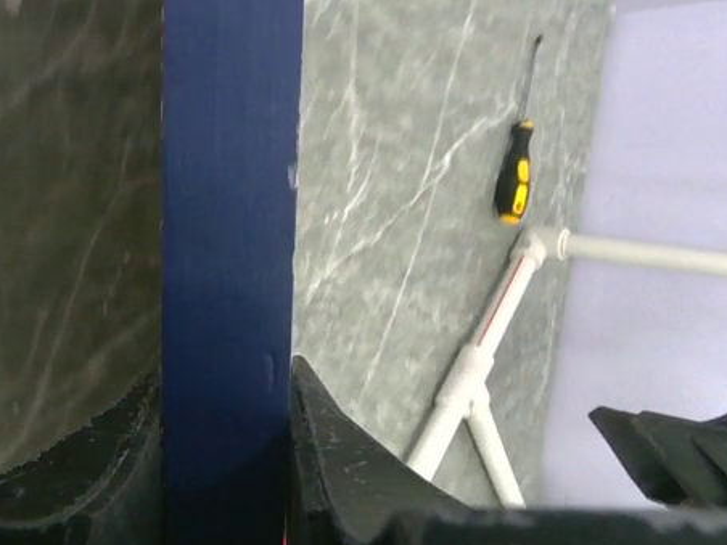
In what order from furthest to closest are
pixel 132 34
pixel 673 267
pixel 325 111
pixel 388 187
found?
pixel 673 267, pixel 388 187, pixel 325 111, pixel 132 34

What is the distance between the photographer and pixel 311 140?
1.552ft

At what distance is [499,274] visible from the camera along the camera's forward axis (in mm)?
756

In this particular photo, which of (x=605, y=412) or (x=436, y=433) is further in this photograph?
(x=436, y=433)

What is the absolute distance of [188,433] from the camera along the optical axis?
0.321ft

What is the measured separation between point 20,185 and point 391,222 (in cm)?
32.0

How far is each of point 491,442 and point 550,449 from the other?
0.922 feet

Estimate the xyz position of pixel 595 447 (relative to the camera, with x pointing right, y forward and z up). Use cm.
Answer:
(30.1, 95.6, -23.1)

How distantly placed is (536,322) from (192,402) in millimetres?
800

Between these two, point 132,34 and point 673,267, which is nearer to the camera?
point 132,34

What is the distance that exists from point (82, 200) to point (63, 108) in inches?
1.78

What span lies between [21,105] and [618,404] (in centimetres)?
85.1

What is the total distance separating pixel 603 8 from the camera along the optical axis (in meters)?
0.905

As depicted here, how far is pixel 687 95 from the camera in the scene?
92.9cm

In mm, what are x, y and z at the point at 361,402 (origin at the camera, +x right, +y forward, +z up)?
(-4, 567, -106)

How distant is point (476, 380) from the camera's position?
66.9 centimetres

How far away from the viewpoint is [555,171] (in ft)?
2.783

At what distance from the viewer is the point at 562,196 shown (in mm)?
879

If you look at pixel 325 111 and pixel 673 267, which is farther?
pixel 673 267

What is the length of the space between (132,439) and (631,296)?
94.1cm

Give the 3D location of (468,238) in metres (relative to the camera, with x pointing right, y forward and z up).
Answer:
(0.097, 0.684, 0.032)

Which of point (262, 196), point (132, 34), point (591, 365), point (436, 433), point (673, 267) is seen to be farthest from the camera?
point (591, 365)

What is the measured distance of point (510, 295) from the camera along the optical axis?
28.72 inches
